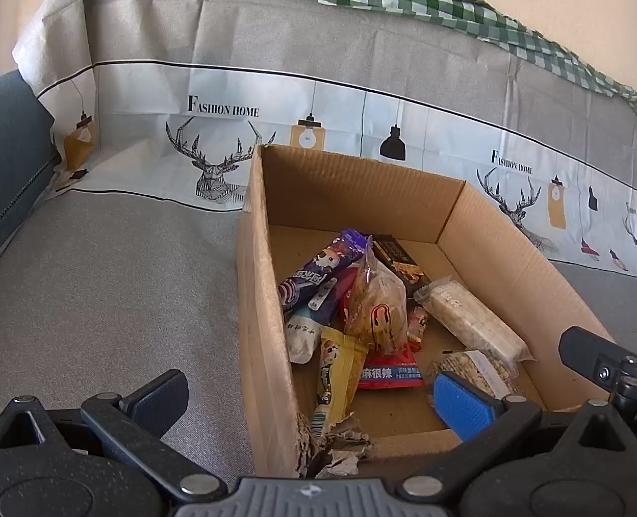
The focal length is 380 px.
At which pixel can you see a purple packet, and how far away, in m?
(320, 268), 0.343 m

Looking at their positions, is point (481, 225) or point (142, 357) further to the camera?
point (481, 225)

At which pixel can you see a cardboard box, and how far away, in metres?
(264,299), 0.206 metres

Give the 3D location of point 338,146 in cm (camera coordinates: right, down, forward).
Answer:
(3.7, -20.4, 66.9)

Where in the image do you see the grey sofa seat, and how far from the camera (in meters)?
[96, 289], 0.334 meters

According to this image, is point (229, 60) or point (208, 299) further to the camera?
point (229, 60)

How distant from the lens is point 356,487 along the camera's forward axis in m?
0.059

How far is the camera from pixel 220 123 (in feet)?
2.024

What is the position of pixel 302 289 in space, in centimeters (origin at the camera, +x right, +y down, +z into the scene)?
(-1.4, 2.7, 33.6)

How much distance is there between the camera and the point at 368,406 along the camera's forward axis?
0.283 m

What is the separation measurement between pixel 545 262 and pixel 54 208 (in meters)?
0.603

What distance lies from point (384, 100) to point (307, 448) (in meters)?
0.662

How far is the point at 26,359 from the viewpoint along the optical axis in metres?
0.245

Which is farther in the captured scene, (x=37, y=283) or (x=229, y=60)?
(x=229, y=60)

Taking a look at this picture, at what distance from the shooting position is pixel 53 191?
0.463m

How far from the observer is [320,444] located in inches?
5.47

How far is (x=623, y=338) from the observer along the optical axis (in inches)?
19.71

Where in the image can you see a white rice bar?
(473,322)

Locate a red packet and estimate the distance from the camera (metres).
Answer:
(389, 376), 0.293 metres

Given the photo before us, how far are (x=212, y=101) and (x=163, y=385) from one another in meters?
0.593

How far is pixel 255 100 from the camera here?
2.028 feet

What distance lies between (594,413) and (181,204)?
50.9 centimetres
